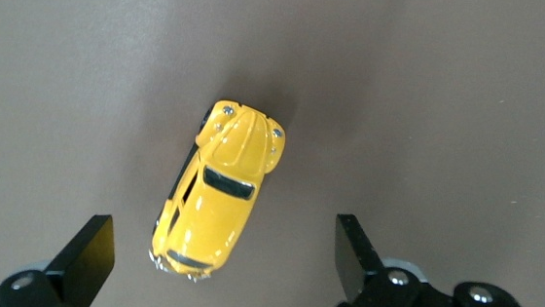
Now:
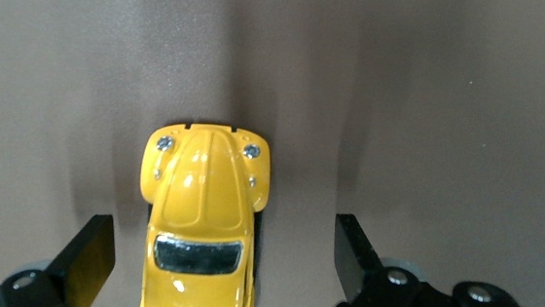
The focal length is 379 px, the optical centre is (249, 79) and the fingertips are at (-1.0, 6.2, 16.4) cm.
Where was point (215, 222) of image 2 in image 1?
[243, 168]
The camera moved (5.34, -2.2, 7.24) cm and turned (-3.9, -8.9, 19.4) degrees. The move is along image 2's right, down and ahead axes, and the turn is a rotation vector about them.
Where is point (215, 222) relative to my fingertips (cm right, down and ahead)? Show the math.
In image 1: (243, 168)
Lens distortion: small
With the camera's turn undone = (243, 168) rotated by (3.9, 8.9, -19.4) degrees = (327, 130)
Shift in x = 327 - 215 = 112 px
Pixels from centre = 327 - 249 = 78 px
Depth = (focal length * move right - pixels from centre * move ahead) / shift = (379 * 5.34 - 78 * 7.24) / 112 = (2023.86 - 564.72) / 112 = 1459.14 / 112 = 13.0 cm
Right of the camera = (x - centre x) * depth / focal length = (215 - 249) * 13.0 / 379 = -1.2 cm
Down from the camera = (y - centre y) * depth / focal length = (222 - 79) * 13.0 / 379 = 4.9 cm
Offset = (right, down, depth) - fingertips = (-1.2, 4.9, 13.0) - (-1.0, 6.2, 16.4) = (-0.2, -1.3, -3.4) cm
Is that point where the fingertips would close? maybe
